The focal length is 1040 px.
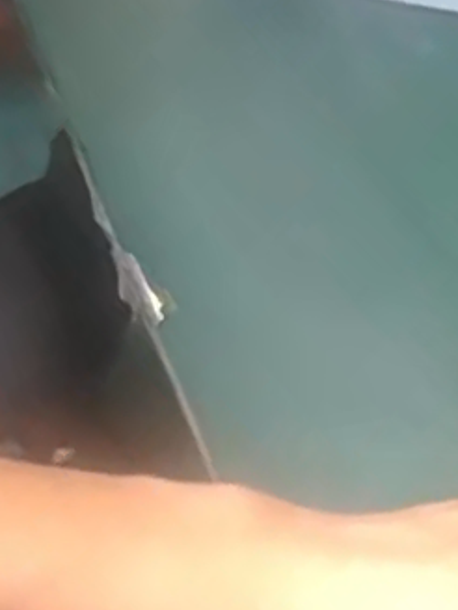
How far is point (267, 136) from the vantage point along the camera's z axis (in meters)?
0.474

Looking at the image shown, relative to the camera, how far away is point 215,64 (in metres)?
0.482

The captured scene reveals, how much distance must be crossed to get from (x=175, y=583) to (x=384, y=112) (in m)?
0.251

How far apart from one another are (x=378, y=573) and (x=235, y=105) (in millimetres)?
247

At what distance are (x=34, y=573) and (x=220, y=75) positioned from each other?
0.258 m

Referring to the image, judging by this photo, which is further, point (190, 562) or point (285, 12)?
point (285, 12)

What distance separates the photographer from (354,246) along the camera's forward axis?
1.500ft

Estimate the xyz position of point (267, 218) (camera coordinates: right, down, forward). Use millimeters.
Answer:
(17, -39, 461)

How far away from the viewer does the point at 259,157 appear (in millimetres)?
470

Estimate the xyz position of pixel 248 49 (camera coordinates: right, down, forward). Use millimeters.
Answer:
(9, -121, 484)

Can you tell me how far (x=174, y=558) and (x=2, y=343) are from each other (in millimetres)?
371

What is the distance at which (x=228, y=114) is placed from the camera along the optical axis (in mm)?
477

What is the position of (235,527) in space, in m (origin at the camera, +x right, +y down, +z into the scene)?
(0.002, 0.068, 0.324)

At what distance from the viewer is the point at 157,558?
0.318 meters

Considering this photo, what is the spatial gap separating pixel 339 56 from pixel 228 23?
0.181 ft

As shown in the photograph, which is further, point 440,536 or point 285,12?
point 285,12

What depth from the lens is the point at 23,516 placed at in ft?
1.062

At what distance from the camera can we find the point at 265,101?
1.574ft

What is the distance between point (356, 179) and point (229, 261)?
0.070 meters

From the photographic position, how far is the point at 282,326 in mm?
442
